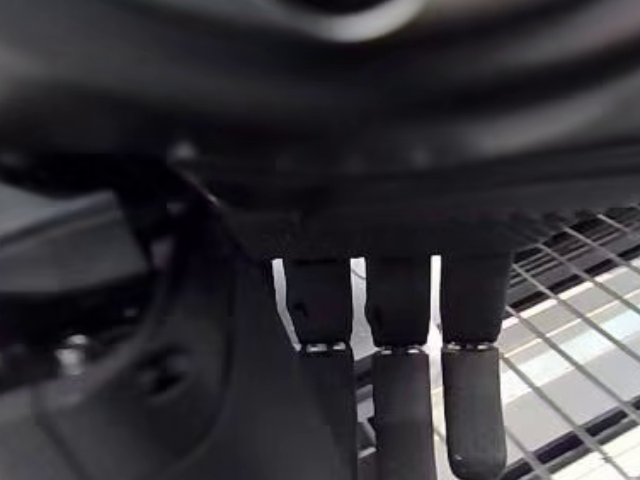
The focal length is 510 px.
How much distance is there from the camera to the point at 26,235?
6.1cm

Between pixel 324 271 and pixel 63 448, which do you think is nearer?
pixel 63 448

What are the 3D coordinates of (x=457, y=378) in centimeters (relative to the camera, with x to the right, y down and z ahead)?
(4.0, 4.1, 14.3)

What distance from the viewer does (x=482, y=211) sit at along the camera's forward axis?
0.074 meters

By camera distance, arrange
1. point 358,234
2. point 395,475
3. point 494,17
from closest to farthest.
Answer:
point 494,17
point 358,234
point 395,475

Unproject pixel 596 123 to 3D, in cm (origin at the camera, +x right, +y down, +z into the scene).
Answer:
(3.3, -1.4, 6.0)

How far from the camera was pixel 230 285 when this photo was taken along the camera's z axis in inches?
2.64

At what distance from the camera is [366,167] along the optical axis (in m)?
0.063

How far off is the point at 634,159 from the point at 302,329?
0.089m

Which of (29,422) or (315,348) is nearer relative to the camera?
(29,422)

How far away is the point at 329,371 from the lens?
128 mm

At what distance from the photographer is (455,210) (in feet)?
0.239

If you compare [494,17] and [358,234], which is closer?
[494,17]

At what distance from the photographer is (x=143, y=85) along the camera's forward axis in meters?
0.056

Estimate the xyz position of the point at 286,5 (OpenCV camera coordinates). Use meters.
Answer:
(-0.003, -0.022, 0.052)

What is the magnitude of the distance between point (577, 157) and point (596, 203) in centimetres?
1.1

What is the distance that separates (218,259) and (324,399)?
6.6 centimetres

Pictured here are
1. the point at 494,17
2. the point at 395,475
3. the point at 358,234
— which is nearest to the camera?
the point at 494,17

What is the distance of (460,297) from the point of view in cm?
13.6

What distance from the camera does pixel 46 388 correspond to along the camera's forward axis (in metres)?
0.055
